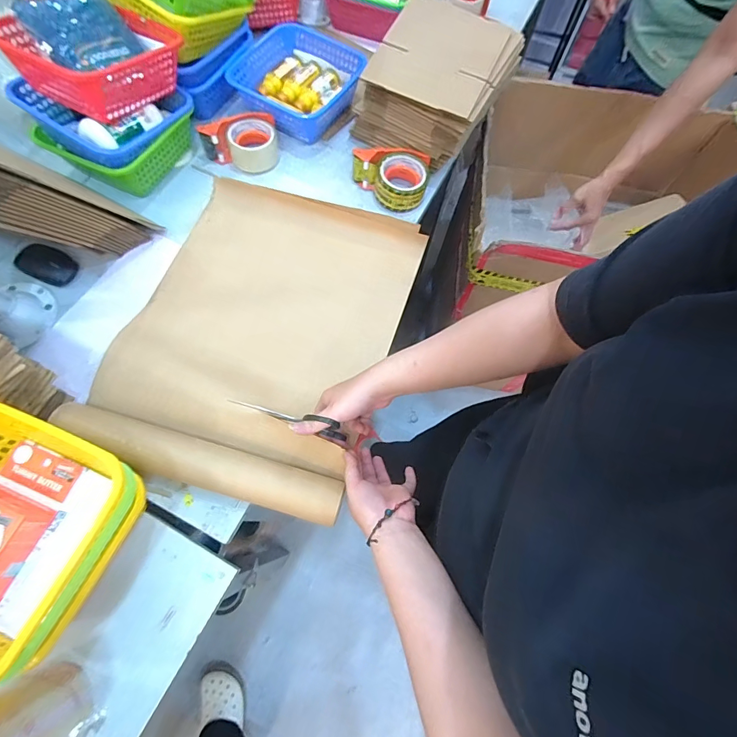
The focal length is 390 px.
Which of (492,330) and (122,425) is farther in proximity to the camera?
(122,425)

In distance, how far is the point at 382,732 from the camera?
1097mm

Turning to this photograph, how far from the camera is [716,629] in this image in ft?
0.519

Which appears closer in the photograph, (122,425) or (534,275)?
(122,425)

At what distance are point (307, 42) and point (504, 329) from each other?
0.829 m

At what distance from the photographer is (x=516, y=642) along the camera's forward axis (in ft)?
0.722

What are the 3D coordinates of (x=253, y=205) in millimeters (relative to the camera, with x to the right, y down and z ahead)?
(-218, -309, 740)

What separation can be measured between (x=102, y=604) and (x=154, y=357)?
330 mm

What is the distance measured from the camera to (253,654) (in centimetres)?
110.9

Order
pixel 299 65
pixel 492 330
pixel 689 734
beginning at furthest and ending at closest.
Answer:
pixel 299 65 > pixel 492 330 > pixel 689 734

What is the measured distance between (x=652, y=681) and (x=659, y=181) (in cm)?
135.3

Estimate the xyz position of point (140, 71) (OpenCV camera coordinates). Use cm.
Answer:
(-36.7, -48.0, 62.9)

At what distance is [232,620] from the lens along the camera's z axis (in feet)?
3.701

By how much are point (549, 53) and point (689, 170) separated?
1.573 meters

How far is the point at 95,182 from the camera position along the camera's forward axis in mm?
762

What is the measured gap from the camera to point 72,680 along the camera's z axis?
44.7 centimetres

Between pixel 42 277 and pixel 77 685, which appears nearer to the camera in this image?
pixel 77 685

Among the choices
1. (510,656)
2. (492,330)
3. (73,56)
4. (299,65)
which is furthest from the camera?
(299,65)

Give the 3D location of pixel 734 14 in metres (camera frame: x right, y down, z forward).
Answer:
(0.642, -0.622, 0.694)

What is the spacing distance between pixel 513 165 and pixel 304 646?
154.0cm

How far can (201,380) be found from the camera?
571mm

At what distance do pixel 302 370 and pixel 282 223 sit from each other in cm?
29.4

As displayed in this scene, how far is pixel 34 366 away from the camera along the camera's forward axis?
52.1 cm
